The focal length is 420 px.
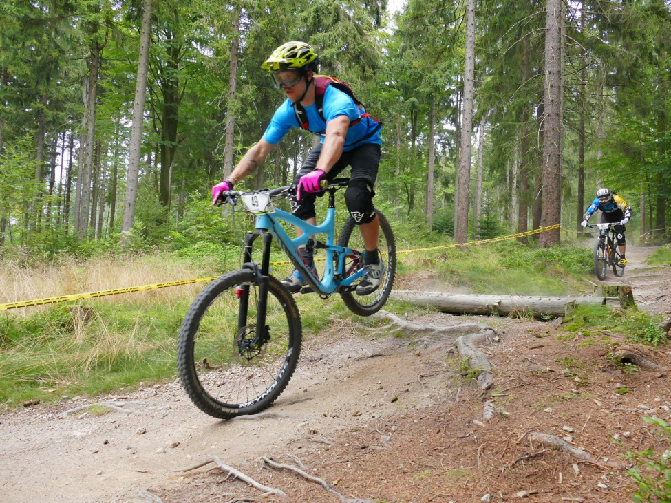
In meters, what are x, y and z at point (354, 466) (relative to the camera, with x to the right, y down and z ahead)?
(0.09, 1.07, 2.11)

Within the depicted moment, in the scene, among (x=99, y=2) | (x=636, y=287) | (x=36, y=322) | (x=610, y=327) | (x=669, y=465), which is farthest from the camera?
(x=99, y=2)

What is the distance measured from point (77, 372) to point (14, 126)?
964 inches

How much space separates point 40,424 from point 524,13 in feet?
54.3

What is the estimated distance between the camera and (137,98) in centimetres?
1360

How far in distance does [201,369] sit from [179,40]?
693 inches

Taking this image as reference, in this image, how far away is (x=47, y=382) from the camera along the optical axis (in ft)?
13.4

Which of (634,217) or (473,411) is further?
(634,217)

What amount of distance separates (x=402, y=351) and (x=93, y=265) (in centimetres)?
613

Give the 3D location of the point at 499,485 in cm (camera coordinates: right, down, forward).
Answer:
(69, 98, 175)

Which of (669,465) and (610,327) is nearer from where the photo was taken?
(669,465)

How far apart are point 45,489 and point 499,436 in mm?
2385

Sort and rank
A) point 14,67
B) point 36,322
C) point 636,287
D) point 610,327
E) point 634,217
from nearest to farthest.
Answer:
1. point 610,327
2. point 36,322
3. point 636,287
4. point 14,67
5. point 634,217

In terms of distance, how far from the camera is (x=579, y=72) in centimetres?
1309

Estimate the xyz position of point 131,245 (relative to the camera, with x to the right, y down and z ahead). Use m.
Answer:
(-5.44, -0.14, 11.49)

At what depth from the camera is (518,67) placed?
50.5ft

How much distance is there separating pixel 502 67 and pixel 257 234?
51.3ft

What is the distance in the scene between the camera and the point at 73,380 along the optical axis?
4.12 meters

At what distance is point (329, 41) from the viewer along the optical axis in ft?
53.0

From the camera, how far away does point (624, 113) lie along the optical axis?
16953 millimetres

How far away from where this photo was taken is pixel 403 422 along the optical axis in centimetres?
252

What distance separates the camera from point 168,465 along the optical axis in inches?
94.4
